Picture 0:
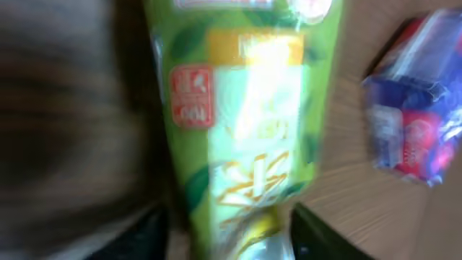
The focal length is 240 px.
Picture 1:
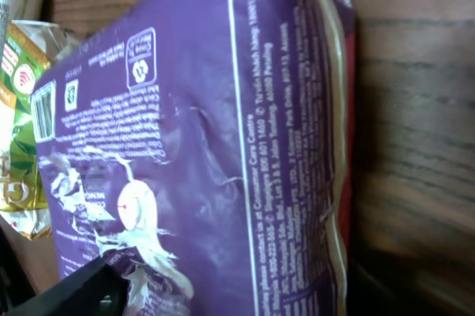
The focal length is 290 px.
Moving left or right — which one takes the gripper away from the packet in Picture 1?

right

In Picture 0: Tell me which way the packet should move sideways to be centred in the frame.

left

